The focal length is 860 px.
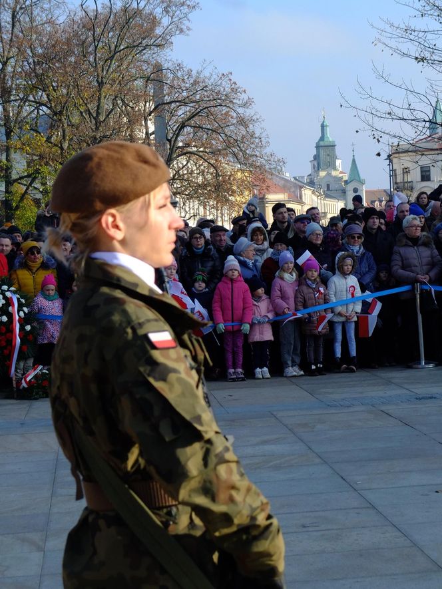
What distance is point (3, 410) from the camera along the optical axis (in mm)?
10148

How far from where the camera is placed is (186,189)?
3553 cm

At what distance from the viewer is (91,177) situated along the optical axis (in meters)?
2.04

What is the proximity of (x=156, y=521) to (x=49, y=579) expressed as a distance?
10.0 ft

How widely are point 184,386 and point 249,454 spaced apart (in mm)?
5656

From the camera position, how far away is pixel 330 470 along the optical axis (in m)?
6.69

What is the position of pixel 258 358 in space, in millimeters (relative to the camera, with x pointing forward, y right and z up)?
(12281, 539, -916)

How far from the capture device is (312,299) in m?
12.3

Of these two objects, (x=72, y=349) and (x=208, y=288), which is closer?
(x=72, y=349)

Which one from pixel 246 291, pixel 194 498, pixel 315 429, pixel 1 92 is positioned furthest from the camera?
pixel 1 92

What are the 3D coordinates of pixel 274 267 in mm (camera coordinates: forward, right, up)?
(12703, 795, 405)

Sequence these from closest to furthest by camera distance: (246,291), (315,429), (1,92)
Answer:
(315,429), (246,291), (1,92)

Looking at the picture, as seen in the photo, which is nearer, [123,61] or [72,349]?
[72,349]

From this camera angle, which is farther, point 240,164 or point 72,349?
point 240,164

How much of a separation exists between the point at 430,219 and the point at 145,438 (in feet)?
43.6

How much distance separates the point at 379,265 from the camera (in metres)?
13.0

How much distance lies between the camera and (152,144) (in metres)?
33.5

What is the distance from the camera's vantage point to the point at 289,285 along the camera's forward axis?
1239 centimetres

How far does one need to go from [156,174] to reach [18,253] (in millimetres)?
11007

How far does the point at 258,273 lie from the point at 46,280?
3.18m

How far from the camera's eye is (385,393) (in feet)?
33.7

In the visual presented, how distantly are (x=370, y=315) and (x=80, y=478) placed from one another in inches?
416

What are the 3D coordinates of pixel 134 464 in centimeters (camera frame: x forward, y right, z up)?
(193, -19, -38)
